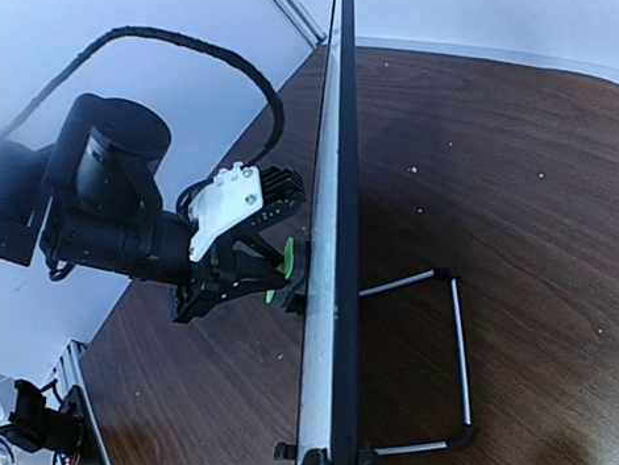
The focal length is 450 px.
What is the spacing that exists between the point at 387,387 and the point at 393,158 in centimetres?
25.5

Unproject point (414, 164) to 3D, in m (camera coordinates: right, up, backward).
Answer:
(0.112, 0.074, -0.469)

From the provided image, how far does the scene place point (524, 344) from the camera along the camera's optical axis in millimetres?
305

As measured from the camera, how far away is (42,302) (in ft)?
2.283

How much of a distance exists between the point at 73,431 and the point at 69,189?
0.476 metres

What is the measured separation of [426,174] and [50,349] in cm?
73.0

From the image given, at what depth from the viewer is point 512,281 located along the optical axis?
337mm

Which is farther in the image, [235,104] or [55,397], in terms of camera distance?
[235,104]

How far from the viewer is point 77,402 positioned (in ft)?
2.024

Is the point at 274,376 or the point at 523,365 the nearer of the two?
the point at 523,365

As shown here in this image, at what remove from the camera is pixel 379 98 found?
0.565 meters

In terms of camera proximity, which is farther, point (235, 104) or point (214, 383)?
point (235, 104)

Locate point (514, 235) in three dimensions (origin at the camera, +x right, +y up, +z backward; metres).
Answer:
(0.176, -0.002, -0.356)

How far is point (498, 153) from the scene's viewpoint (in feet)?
1.343

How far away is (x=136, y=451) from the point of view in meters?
0.497

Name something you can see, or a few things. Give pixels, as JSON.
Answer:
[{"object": "thin wire stand", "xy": [460, 355]}]

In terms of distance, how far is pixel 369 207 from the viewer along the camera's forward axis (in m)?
0.475

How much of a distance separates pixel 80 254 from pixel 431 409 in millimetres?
286
